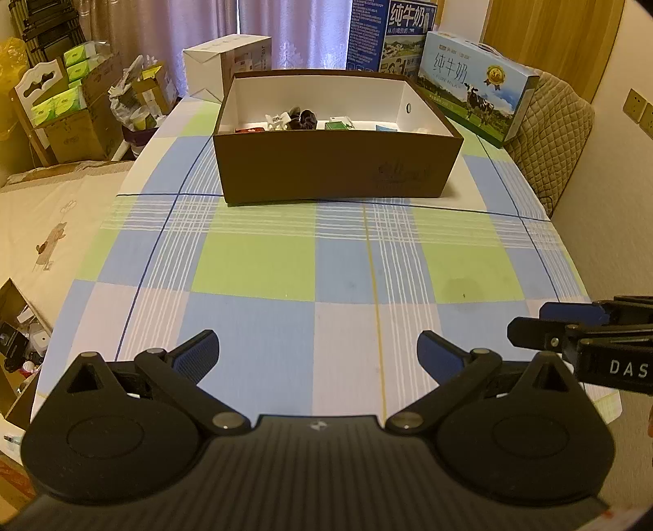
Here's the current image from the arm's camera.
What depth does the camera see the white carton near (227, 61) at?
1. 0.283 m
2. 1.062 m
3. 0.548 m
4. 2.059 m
3
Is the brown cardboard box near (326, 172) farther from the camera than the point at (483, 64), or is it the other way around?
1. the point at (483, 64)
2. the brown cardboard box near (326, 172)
1
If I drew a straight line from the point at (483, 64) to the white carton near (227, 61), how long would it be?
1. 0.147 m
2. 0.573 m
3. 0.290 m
2
